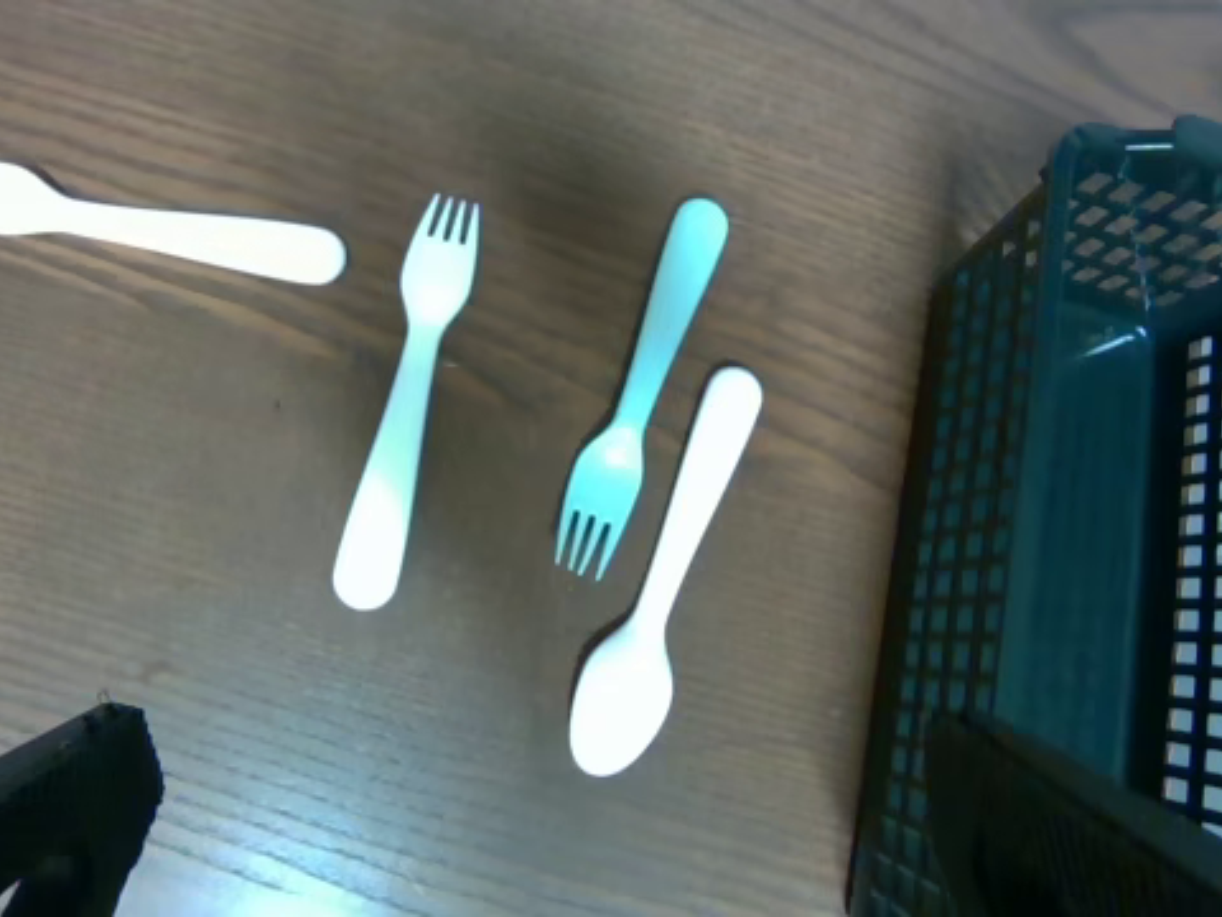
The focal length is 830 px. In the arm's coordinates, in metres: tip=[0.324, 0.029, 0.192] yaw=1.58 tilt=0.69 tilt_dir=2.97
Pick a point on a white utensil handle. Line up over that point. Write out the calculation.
White utensil handle: at (731, 406)
Going straight down, the gripper lands at: (442, 677)
Gap right in the picture ≈ 0.107 m
Gap up in the picture ≈ 0.102 m
Picture right, in the arm's axes = (cos(yaw), sin(yaw)) = (cos(1.58), sin(1.58)) = (-0.009, 1.000)
Picture up, in the arm's axes = (-sin(yaw), cos(yaw)) = (-1.000, -0.009)
Move = gap right * picture right + gap up * picture up = 0.107 * (-0.009, 1.000) + 0.102 * (-1.000, -0.009) = (-0.103, 0.106) m
Goal = tip + move = (0.324, 0.029) + (-0.103, 0.106) = (0.221, 0.135) m
Length of the move = sqrt((-0.103)^2 + 0.106^2) = 0.148 m
Lined up before moving (within 0.02 m)? 0.148 >= 0.02, so no
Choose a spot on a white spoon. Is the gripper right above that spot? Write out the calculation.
White spoon: at (622, 689)
Going straight down, the gripper lands at: (442, 677)
Gap right in the picture ≈ 0.063 m
Gap up in the picture ≈ -0.004 m
Picture right, in the arm's axes = (cos(yaw), sin(yaw)) = (cos(1.58), sin(1.58)) = (-0.009, 1.000)
Picture up, in the arm's axes = (-sin(yaw), cos(yaw)) = (-1.000, -0.009)
Move = gap right * picture right + gap up * picture up = 0.063 * (-0.009, 1.000) + (-0.004) * (-1.000, -0.009) = (0.003, 0.063) m
Goal = tip + move = (0.324, 0.029) + (0.003, 0.063) = (0.327, 0.092) m
Length of the move = sqrt(0.003^2 + 0.063^2) = 0.063 m
Lined up (within 0.02 m)? 0.063 >= 0.02, so no
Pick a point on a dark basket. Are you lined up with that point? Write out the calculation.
Dark basket: at (1116, 589)
Going straight down, the gripper lands at: (442, 677)
Gap right in the picture ≈ 0.266 m
Gap up in the picture ≈ 0.035 m
Picture right, in the arm's axes = (cos(yaw), sin(yaw)) = (cos(1.58), sin(1.58)) = (-0.009, 1.000)
Picture up, in the arm's axes = (-sin(yaw), cos(yaw)) = (-1.000, -0.009)
Move = gap right * picture right + gap up * picture up = 0.266 * (-0.009, 1.000) + 0.035 * (-1.000, -0.009) = (-0.037, 0.266) m
Goal = tip + move = (0.324, 0.029) + (-0.037, 0.266) = (0.287, 0.295) m
Length of the move = sqrt((-0.037)^2 + 0.266^2) = 0.269 m
Lined up (within 0.02 m)? 0.269 >= 0.02, so no
